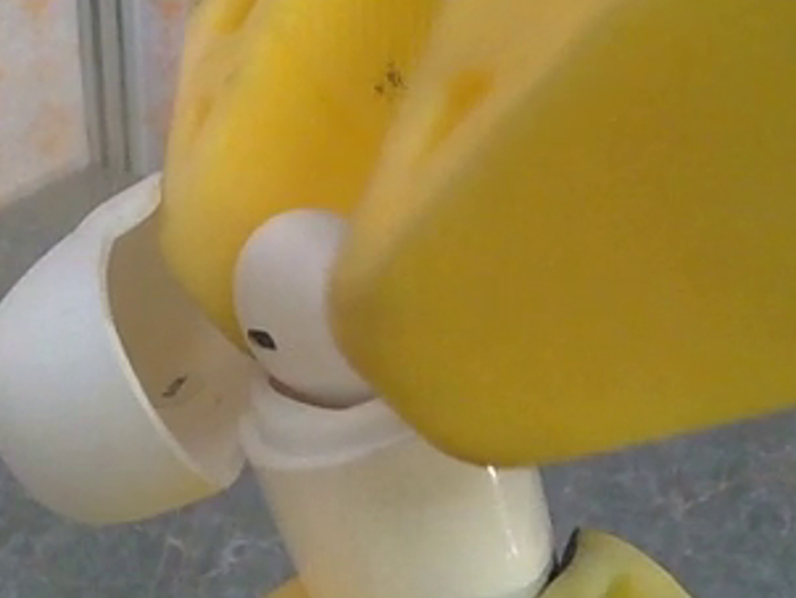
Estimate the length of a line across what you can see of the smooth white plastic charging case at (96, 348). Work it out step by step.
Actual size: about 2.1 cm
Edge pixels: (48, 254), (178, 507)
Apparent size = sqrt((178 - 48)^2 + (507 - 254)^2) = 284 px
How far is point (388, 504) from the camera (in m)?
0.071
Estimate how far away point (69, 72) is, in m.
0.899
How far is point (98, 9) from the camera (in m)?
0.887
